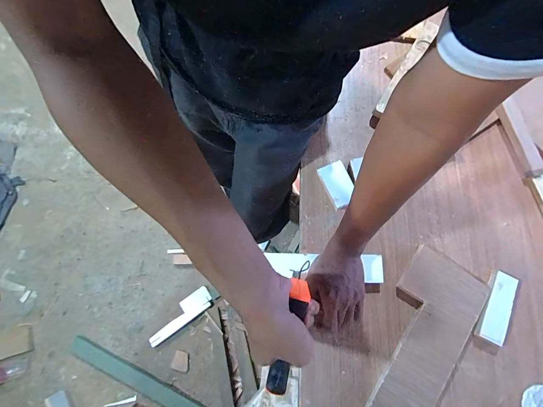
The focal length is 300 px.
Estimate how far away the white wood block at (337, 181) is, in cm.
54.5
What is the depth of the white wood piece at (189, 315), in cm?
117.6
